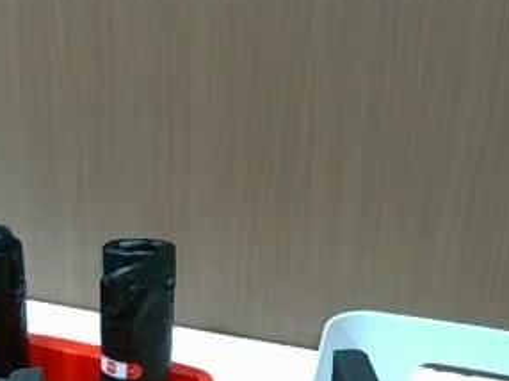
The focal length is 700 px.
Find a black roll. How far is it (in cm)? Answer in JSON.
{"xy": [137, 267], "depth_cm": 41.3}
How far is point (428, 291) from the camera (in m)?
0.573
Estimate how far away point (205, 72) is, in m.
0.574
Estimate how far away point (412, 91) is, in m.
0.530
